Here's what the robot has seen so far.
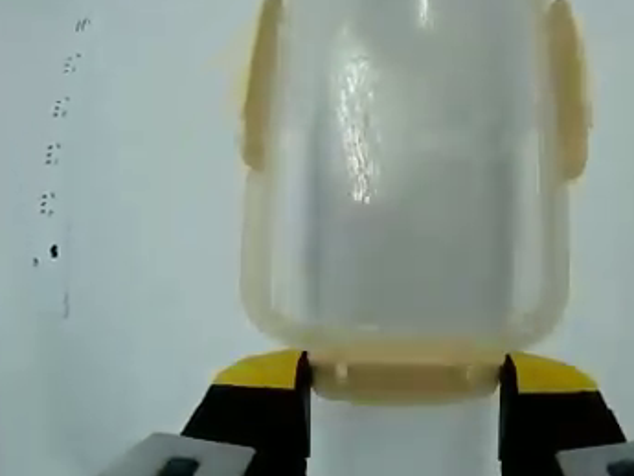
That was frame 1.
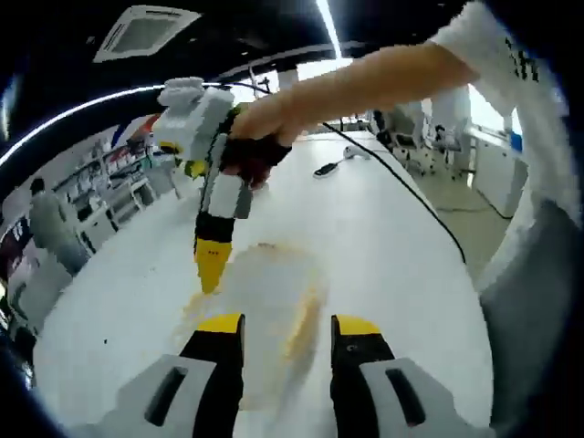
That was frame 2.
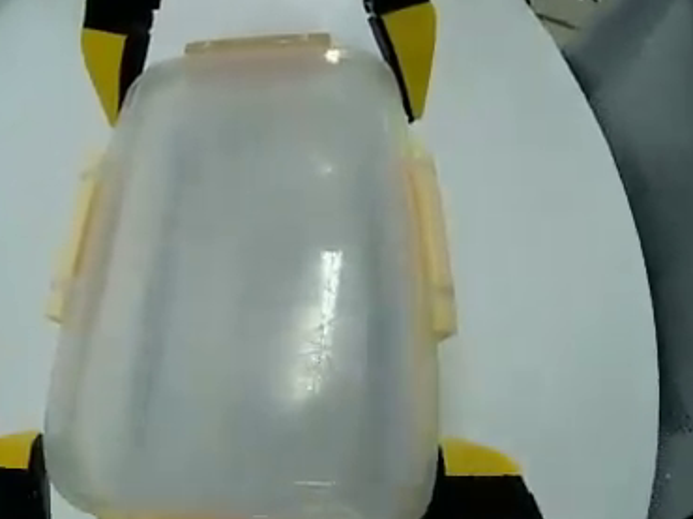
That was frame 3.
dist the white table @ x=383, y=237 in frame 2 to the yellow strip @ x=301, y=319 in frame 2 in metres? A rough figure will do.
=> 0.20
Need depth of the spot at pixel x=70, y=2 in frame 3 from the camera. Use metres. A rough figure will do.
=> 0.30
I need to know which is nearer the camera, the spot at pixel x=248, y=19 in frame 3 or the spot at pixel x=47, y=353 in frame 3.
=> spot at pixel x=47, y=353 in frame 3
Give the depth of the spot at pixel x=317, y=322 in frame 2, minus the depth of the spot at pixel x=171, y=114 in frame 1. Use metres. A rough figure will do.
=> -0.04
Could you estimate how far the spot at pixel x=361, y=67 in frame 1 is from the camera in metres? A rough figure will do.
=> 0.15
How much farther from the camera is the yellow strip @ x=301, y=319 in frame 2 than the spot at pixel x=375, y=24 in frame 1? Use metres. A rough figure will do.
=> 0.07
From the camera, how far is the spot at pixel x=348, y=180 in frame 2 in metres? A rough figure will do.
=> 0.56
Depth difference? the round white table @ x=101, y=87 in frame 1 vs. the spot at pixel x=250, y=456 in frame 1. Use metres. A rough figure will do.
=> 0.21
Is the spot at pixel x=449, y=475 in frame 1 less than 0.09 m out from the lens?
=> nope
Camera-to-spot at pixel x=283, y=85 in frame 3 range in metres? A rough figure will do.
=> 0.14
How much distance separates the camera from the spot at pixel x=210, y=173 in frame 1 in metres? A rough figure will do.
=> 0.24
